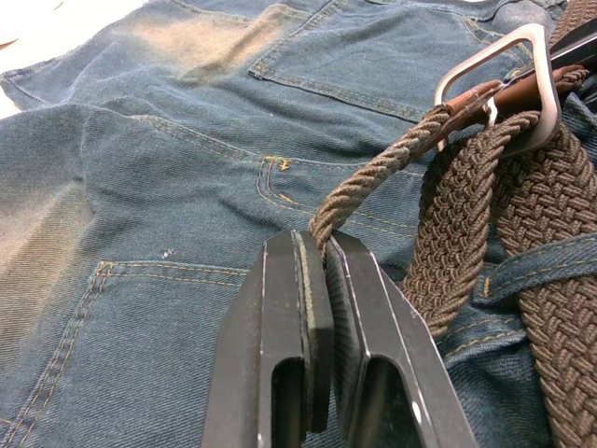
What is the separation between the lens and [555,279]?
4.07 inches

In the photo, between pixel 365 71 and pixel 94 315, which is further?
pixel 365 71

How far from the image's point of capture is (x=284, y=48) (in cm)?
31.6

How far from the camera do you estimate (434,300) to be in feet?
0.351

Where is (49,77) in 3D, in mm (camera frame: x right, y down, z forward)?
(-241, -146, 357)

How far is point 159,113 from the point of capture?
26.4 cm

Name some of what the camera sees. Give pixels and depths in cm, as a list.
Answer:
- buckle [508,84]: 11.4 cm

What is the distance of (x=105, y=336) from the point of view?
167 millimetres

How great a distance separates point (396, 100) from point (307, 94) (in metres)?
0.065

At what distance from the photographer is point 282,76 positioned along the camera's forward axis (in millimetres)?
293

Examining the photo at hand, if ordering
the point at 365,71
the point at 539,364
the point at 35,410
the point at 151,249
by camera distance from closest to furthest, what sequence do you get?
1. the point at 539,364
2. the point at 35,410
3. the point at 151,249
4. the point at 365,71

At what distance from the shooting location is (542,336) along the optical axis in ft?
0.344

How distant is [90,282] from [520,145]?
0.199 meters

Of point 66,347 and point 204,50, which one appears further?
point 204,50

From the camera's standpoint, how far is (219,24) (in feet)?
1.237

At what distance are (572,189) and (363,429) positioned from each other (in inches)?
3.81

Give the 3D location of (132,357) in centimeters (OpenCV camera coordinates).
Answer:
(-7.0, 5.7, 15.9)

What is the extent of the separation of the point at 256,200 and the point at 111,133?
0.393 ft
